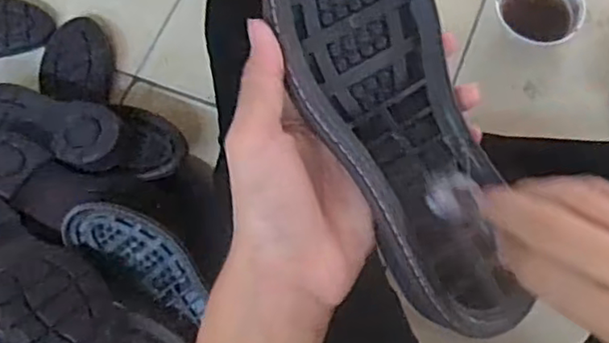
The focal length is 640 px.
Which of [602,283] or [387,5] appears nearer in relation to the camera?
[602,283]

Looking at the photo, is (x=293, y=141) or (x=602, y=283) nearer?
(x=602, y=283)

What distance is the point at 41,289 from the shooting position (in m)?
0.655

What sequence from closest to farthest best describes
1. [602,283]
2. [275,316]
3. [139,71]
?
[602,283]
[275,316]
[139,71]

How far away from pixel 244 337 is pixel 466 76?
0.602m

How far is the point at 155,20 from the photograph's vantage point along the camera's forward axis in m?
0.934

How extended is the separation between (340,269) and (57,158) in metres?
0.533

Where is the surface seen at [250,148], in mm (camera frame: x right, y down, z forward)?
(-23, -11, 296)

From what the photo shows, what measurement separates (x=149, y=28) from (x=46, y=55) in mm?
135

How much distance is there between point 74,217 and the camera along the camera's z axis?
71.2 cm

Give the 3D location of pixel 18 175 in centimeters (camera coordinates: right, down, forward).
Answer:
(-30.1, 0.1, 74.4)

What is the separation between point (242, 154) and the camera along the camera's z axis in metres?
0.296

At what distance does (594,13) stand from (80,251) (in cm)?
69.7

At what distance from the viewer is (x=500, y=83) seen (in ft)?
2.721

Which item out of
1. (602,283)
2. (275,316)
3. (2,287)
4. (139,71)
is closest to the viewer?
(602,283)

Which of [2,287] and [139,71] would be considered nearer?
[2,287]

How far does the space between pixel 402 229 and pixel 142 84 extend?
0.651m

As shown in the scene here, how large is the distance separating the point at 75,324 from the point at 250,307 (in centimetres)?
40.7

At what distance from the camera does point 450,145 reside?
327 millimetres

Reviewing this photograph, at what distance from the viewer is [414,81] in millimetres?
335

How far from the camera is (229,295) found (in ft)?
1.005

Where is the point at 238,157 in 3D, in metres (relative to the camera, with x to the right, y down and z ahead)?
(-0.028, -0.007, 0.298)

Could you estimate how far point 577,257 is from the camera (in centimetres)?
24.8
